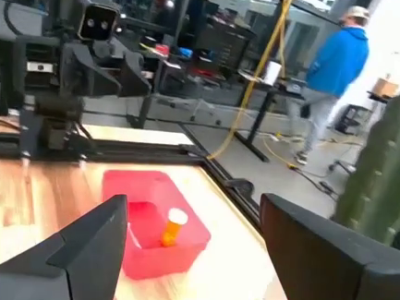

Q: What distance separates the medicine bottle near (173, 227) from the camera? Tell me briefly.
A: Somewhere near 0.46m.
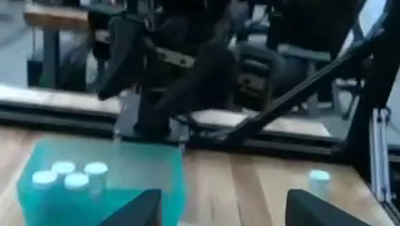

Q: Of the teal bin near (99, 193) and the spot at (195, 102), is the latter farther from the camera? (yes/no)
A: no
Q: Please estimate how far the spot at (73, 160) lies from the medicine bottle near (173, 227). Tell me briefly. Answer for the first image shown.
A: Around 0.27m.
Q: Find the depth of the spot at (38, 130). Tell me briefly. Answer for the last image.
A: That's 0.68m.
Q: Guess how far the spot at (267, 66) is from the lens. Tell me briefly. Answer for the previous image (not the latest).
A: 2.95m.
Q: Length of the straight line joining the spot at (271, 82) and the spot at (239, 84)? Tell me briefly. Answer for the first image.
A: Somewhere around 0.43m.
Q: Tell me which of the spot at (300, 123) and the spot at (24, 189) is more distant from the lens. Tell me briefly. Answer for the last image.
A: The spot at (300, 123) is the farther one.
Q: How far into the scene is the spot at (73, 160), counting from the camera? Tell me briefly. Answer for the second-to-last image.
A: About 0.59m.
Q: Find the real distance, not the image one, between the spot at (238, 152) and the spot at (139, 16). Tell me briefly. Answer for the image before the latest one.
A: That's roughly 1.83m.
